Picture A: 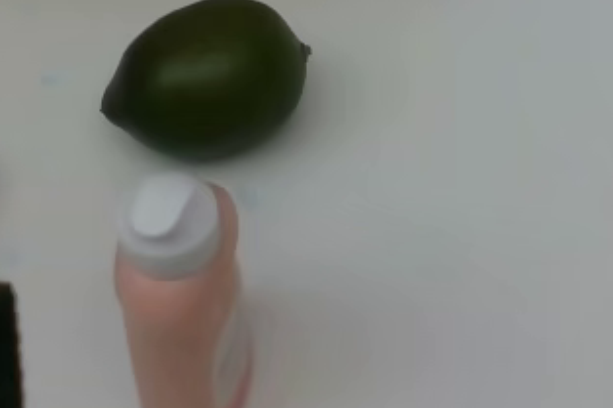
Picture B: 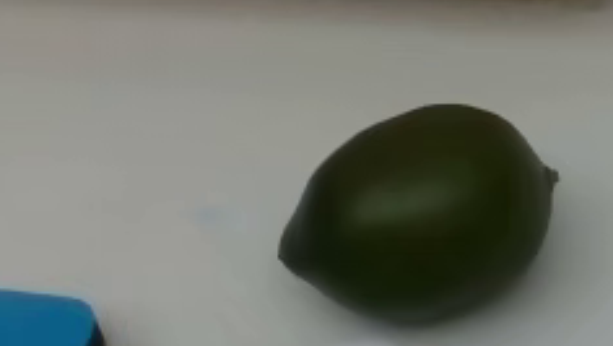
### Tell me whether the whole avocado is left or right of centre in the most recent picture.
Right.

